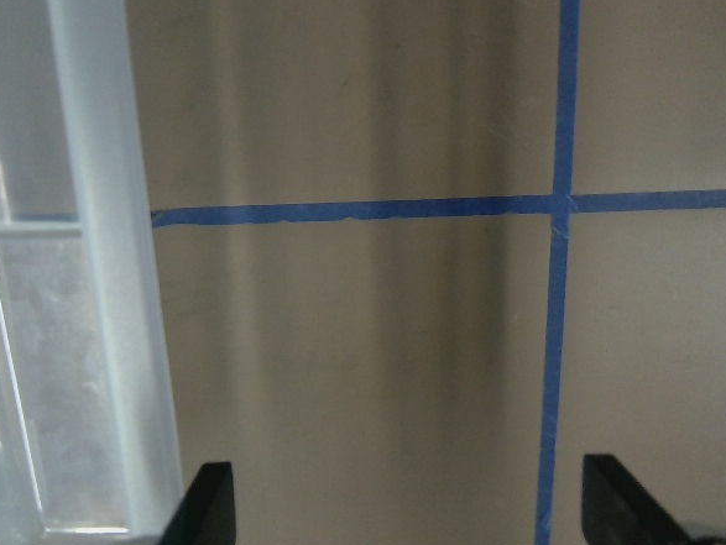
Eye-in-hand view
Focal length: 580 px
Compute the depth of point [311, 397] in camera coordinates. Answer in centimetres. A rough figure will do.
That's 34 centimetres.

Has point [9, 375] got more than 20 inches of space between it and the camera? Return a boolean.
false

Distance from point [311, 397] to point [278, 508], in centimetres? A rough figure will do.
That's roughly 8 centimetres.

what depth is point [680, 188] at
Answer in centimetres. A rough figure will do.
It's 31 centimetres away.

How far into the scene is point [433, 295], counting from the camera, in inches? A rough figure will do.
About 13 inches from the camera.

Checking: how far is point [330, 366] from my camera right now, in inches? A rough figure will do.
It's about 13 inches away.

